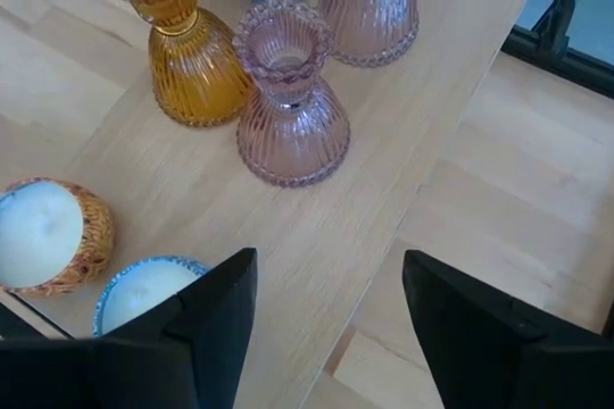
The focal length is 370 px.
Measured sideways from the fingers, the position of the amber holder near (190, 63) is 2.8 inches to the left.
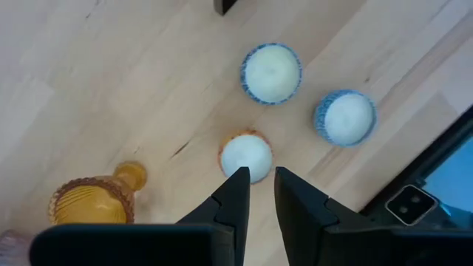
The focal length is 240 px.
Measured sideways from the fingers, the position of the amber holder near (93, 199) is 5.1 inches to the left.
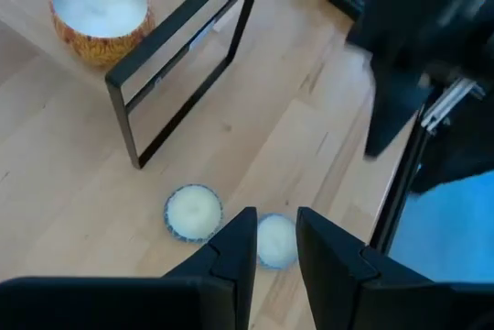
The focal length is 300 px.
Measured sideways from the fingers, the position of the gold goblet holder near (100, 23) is 4.1 inches to the left.
